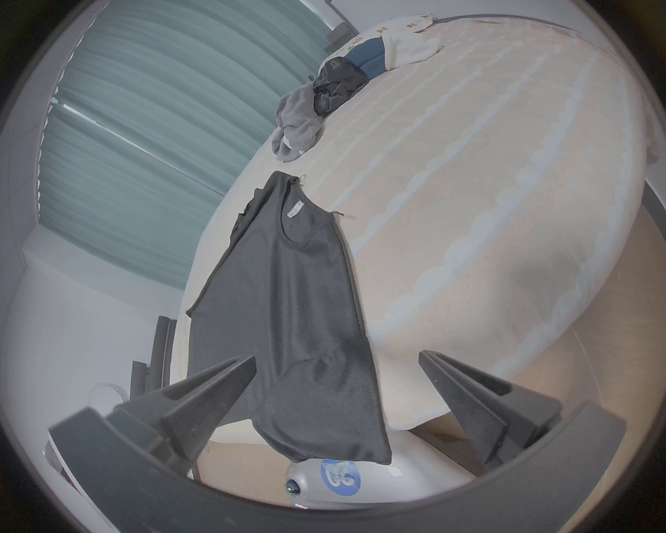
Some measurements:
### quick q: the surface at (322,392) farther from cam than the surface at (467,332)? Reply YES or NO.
YES

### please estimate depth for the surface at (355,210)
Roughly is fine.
19 centimetres

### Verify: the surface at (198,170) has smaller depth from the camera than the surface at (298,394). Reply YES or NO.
NO

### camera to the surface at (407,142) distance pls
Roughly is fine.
18 centimetres

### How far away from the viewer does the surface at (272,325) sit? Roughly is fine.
20 centimetres

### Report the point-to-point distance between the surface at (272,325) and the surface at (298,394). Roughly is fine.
8 centimetres

